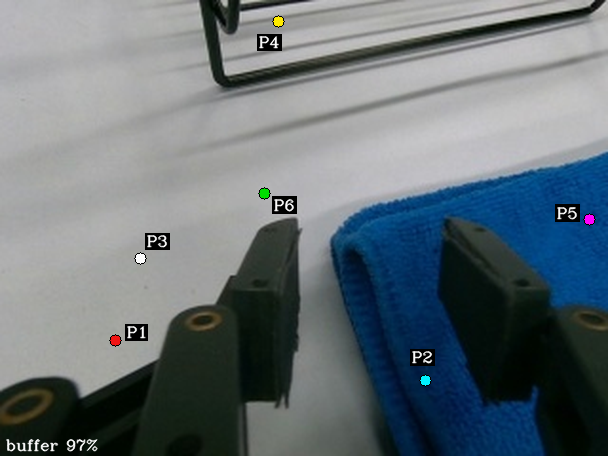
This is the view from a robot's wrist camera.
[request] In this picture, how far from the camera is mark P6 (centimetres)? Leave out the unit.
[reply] 14.2
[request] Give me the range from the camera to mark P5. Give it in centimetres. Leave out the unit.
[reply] 13.6
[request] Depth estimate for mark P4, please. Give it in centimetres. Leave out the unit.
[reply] 17.9
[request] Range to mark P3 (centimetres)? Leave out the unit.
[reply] 12.8
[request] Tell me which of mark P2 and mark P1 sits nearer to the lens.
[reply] mark P2
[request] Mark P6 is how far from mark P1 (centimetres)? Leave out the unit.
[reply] 6.4
